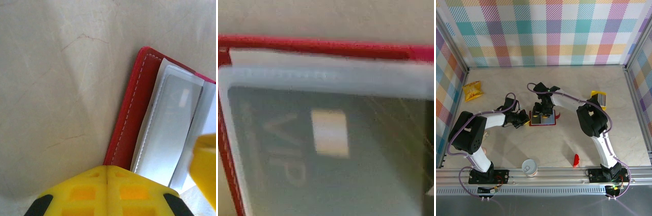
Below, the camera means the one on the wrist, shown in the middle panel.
From this vantage point, how far off is the pocketed grey VIP card at column 331, row 211 (meters)? Answer: approx. 0.10 m
how far the pocketed grey VIP card at column 331, row 211 from the spot at pixel column 420, row 65
Measure in meters. Answer: approx. 0.04 m
The spot at pixel column 378, row 92 — depth (meters)? Answer: approx. 0.08 m
What is the Euclidean distance between the spot at pixel column 251, row 16 and the spot at pixel column 378, row 92 (meters)? Answer: approx. 0.04 m
Distance between the spot at pixel column 242, row 171 and the spot at pixel column 301, row 94 please
Measure in meters. Answer: approx. 0.03 m
Is the spot at pixel column 242, row 171 out past 0.05 m from the camera? (Y/N) Answer: Y
What's the camera's distance to the spot at pixel column 420, row 65 (meters)? Answer: approx. 0.08 m
